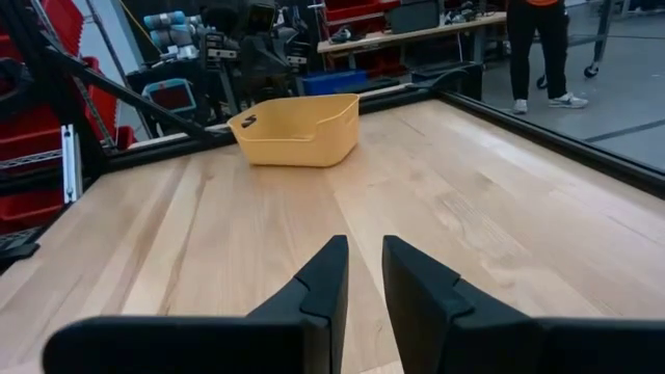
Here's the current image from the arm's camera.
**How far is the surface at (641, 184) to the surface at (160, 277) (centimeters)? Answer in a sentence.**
A string stretched from the surface at (641, 184) to the surface at (160, 277) would measure 50.7 centimeters.

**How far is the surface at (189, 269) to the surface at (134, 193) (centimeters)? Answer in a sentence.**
A string stretched from the surface at (189, 269) to the surface at (134, 193) would measure 28.1 centimeters.

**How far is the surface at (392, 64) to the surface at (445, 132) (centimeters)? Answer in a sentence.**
A string stretched from the surface at (392, 64) to the surface at (445, 132) would measure 255.0 centimeters.

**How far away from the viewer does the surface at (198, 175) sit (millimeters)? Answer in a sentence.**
The surface at (198, 175) is at a depth of 578 millimeters.

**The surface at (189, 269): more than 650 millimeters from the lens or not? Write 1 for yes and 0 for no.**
0

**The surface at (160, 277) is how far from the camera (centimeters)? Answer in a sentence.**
The range from the camera to the surface at (160, 277) is 35.0 centimeters.

